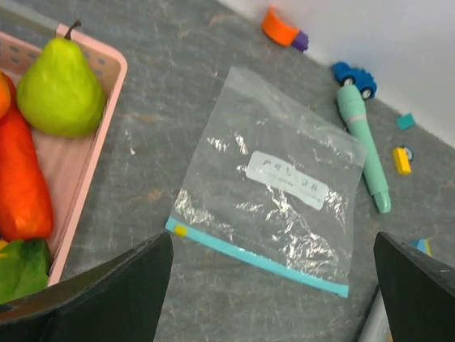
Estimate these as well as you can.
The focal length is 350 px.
1. Suppose a camera move to centre the green pear is too large. Which side of centre will the green pear end up on, left or right?
right
2. Is a right pan the correct fix for the green pear being off-centre?
no
